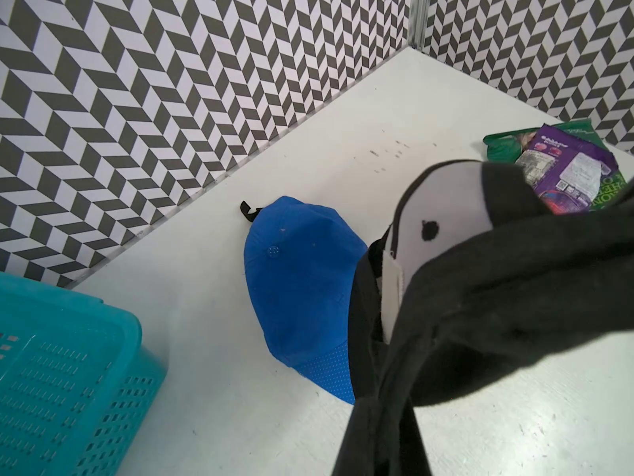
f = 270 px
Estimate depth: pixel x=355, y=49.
about 585mm
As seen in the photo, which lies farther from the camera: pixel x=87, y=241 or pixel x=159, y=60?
pixel x=87, y=241
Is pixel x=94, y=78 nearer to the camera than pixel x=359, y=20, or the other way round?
pixel x=94, y=78
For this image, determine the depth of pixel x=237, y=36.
about 428mm
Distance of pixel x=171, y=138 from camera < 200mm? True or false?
false
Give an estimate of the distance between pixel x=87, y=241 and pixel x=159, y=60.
about 275mm
